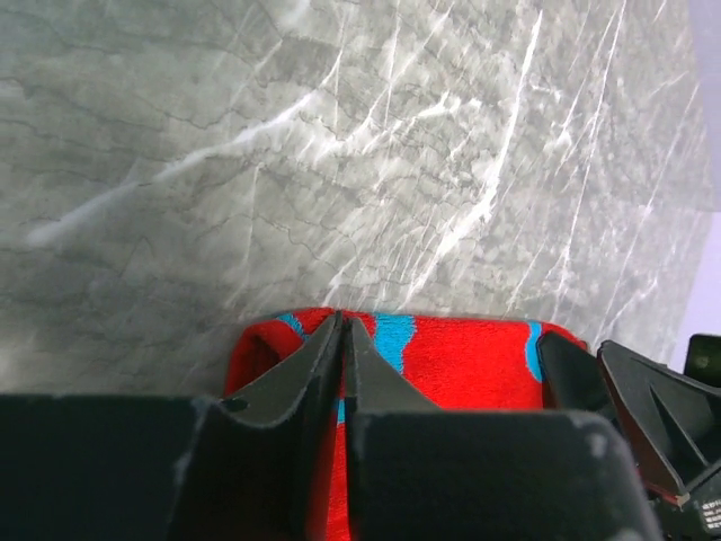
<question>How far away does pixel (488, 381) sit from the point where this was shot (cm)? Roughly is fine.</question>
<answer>23 centimeters.</answer>
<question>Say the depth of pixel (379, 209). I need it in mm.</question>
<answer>159 millimeters.</answer>
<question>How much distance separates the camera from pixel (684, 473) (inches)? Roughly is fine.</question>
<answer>9 inches.</answer>
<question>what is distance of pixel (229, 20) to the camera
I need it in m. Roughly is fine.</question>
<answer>0.11 meters.</answer>
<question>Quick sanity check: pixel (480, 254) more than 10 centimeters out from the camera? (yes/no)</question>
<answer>Yes.</answer>
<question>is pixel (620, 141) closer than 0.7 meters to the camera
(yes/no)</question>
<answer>Yes.</answer>
